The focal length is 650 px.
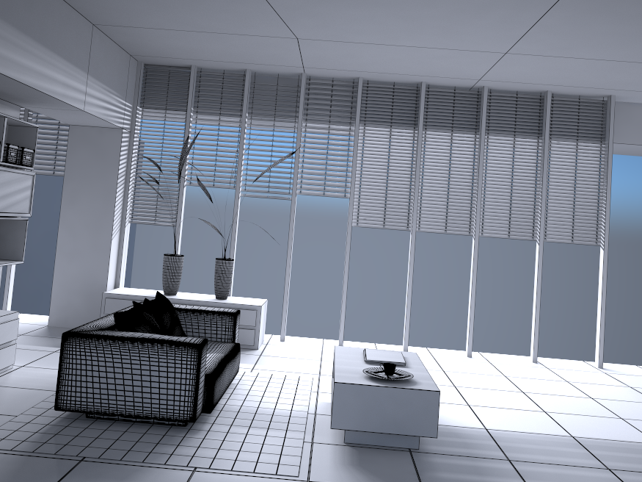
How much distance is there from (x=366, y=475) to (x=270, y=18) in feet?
12.0

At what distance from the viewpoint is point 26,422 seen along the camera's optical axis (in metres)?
4.07

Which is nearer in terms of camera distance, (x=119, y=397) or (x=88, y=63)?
(x=119, y=397)

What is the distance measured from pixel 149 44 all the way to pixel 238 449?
4.38 meters

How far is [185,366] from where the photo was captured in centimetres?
408

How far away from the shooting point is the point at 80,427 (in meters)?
4.04

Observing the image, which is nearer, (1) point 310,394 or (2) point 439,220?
(1) point 310,394

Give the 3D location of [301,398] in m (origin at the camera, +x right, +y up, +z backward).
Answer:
(-0.15, -1.20, -5.10)

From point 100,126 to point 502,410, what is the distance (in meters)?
4.96

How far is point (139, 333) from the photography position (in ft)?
13.9

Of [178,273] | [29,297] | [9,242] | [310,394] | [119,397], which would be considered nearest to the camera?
[119,397]

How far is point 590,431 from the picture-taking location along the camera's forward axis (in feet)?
15.9

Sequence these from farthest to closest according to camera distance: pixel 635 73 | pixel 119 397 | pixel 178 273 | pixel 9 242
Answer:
pixel 178 273 > pixel 635 73 > pixel 9 242 > pixel 119 397

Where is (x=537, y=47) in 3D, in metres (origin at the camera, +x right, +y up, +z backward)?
(1.93, 1.72, -5.62)

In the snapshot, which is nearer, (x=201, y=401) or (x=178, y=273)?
(x=201, y=401)

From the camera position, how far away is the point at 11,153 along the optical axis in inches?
212

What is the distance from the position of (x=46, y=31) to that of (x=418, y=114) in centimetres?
408

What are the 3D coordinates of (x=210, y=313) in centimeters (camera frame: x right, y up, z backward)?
(-93, -60, -549)

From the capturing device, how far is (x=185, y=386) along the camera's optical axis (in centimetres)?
409

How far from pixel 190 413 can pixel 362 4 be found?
10.4 feet

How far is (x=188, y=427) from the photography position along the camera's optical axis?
13.8ft

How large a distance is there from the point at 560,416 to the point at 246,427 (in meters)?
2.52

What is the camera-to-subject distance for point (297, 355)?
6671mm
